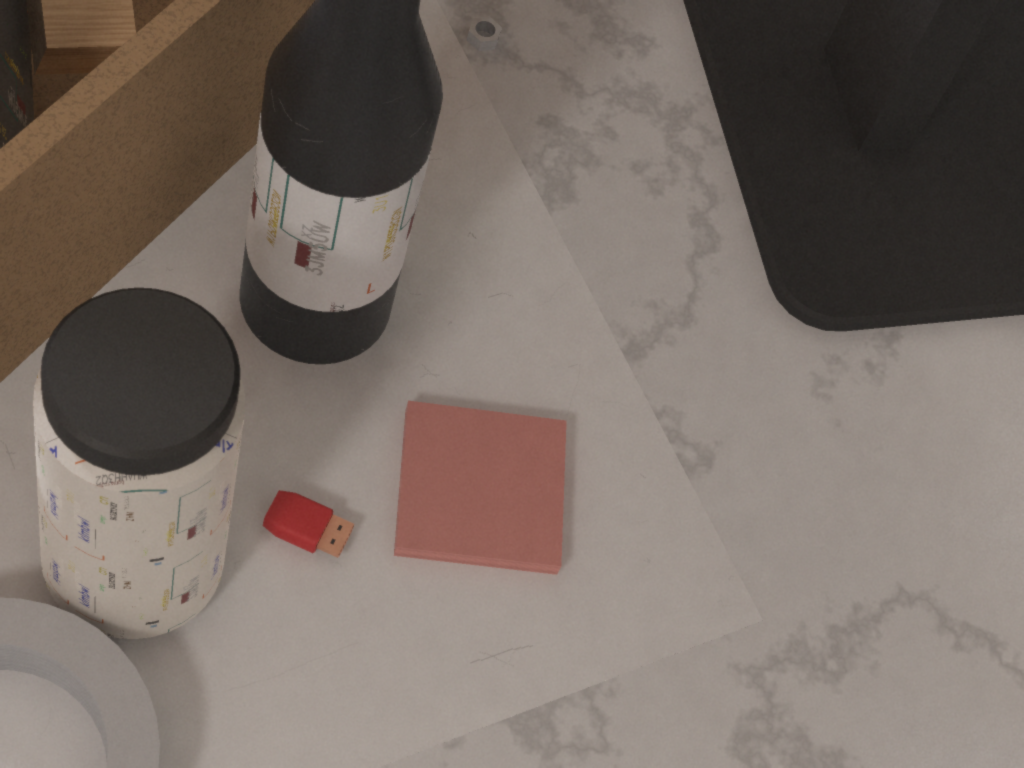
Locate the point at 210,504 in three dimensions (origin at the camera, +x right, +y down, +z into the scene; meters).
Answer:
(-0.096, 0.038, 0.650)

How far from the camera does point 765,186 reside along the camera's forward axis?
2.824 ft

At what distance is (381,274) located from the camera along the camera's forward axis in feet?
2.457

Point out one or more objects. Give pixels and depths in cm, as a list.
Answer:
- plug [307,524]: 74.7 cm

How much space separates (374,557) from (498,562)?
0.046 metres

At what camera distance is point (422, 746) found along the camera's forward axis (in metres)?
0.724

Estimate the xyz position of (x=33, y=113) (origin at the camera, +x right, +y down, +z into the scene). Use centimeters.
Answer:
(-18.4, -10.4, 78.5)

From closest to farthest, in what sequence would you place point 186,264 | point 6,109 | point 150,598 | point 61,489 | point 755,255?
point 61,489 < point 150,598 < point 6,109 < point 186,264 < point 755,255

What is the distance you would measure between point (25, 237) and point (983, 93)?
436 mm

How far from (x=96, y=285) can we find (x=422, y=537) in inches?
6.32

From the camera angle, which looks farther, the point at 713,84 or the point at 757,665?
the point at 713,84

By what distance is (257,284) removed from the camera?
30.10 inches

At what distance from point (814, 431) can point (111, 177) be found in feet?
0.961

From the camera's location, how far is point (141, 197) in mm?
768

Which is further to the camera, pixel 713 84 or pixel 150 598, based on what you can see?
pixel 713 84

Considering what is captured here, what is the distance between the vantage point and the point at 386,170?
68.4 cm

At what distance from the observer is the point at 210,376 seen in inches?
24.37

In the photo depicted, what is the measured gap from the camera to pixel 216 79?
75.9 cm
